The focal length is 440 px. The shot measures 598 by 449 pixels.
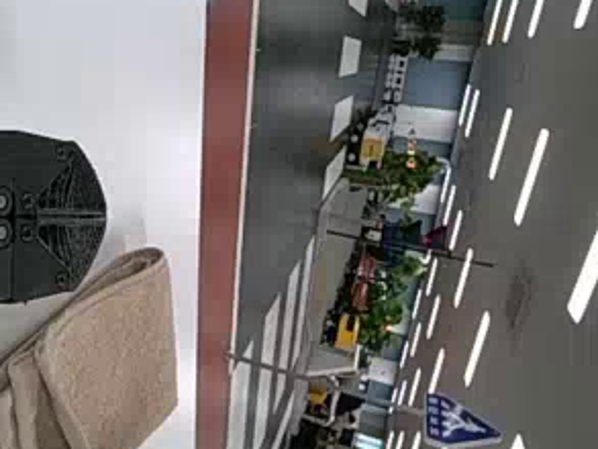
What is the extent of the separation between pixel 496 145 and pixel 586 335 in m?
5.400

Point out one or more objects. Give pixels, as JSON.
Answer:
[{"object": "towel", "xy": [117, 366]}]

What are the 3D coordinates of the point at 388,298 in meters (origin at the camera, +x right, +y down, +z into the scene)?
(2.342, 1.976, 12.093)

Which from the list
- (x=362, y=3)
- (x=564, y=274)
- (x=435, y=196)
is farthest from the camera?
(x=435, y=196)

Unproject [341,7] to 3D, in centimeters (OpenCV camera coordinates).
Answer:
(53.3, -276.9, 563.6)

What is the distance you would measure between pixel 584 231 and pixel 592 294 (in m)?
0.664

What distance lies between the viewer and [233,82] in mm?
2739

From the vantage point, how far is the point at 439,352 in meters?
9.640

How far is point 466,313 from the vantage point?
823.9cm

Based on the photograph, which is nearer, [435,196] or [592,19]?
[592,19]

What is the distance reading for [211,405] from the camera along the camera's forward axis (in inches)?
137.90

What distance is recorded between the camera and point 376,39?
31.978 feet

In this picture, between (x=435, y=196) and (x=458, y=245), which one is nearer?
(x=458, y=245)

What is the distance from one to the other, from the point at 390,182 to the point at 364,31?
2.842 meters

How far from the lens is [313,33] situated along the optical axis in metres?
4.449

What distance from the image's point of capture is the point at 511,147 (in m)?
7.503

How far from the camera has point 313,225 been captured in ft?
21.516

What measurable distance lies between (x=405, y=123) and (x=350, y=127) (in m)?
6.598
